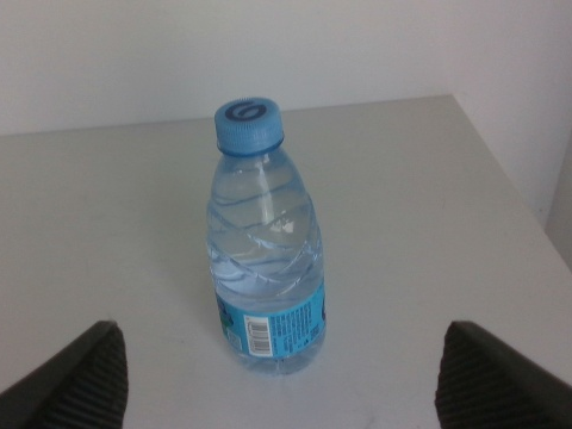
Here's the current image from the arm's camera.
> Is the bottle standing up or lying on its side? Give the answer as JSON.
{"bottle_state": "standing upright"}
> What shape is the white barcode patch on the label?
Rectangular
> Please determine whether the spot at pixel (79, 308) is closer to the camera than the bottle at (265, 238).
No.
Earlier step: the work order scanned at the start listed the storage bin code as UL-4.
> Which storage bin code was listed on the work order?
UL-4
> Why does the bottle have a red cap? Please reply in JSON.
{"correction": "The cap is not red; it is blue."}
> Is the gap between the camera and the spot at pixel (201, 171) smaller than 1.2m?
Yes.
